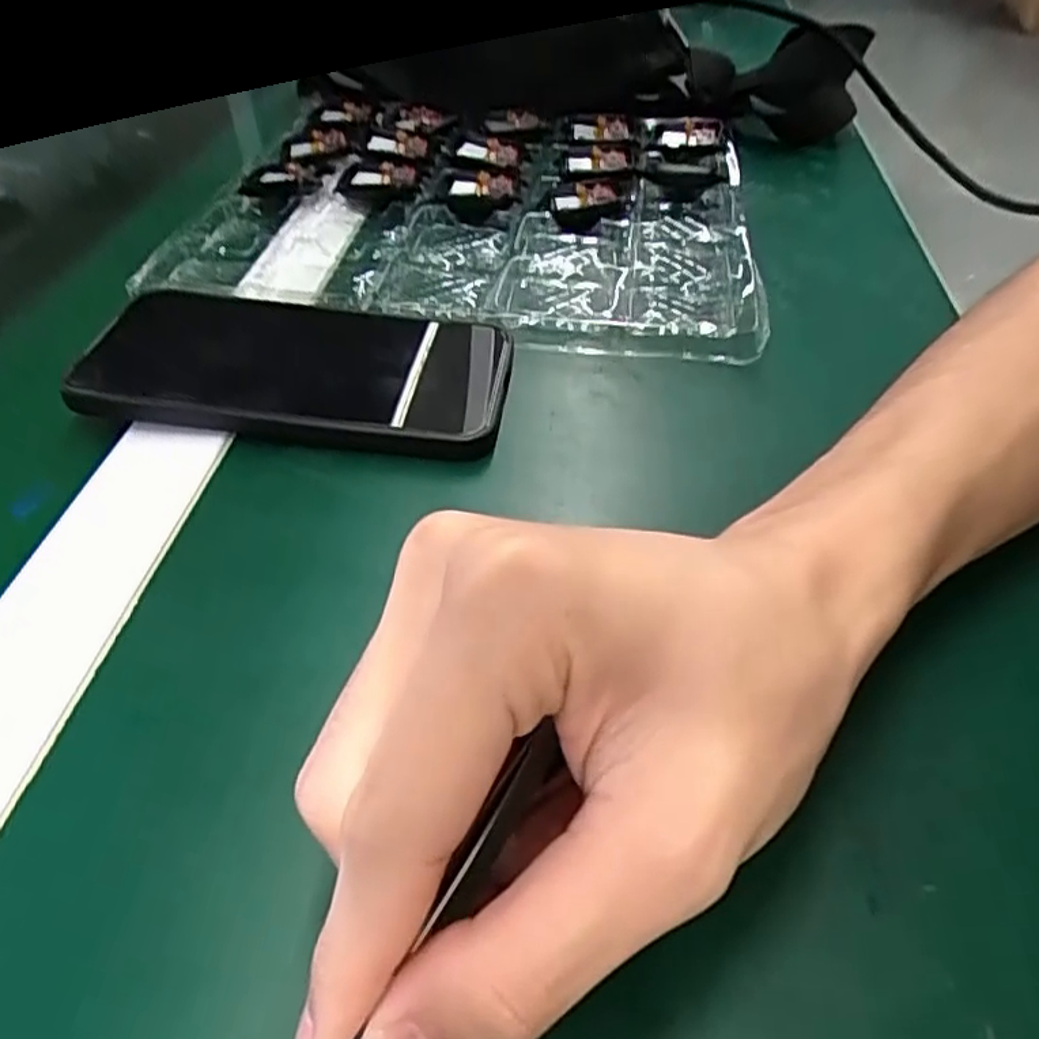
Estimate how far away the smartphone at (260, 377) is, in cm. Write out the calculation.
Edges: (87, 351), (504, 397)
True size across the line of sight ~ 16.7 cm
Size in pixels = sqrt((504 - 87)**2 + (397 - 351)**2) = 420 px
Focal length ~ 790 px
Distance = focal length * true size / size in pixels = 790 * 16.7 / 420 = 31.4 cm
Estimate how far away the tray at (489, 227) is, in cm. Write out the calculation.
Edges: (127, 284), (770, 326)
True size across the line of sight ~ 35.2 cm
Size in pixels = sqrt((770 - 127)**2 + (326 - 284)**2) = 644 px
Distance = focal length * true size / size in pixels = 790 * 35.2 / 644 = 43.2 cm
